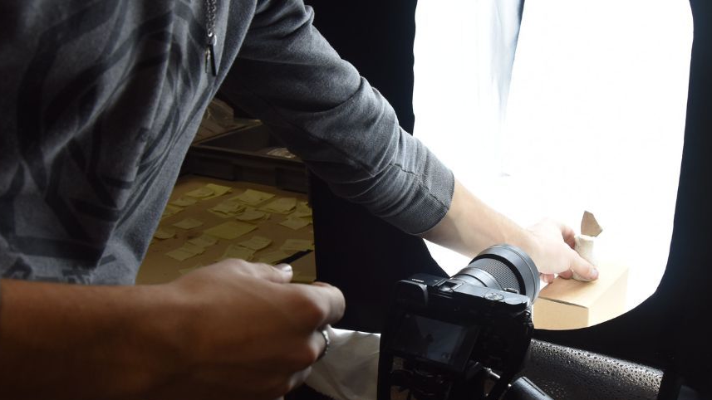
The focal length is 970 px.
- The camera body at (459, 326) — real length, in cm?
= 10.7
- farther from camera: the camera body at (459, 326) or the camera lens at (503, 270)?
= camera lens
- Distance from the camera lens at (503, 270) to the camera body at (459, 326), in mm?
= 123
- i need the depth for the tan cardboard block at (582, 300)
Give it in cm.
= 102.2
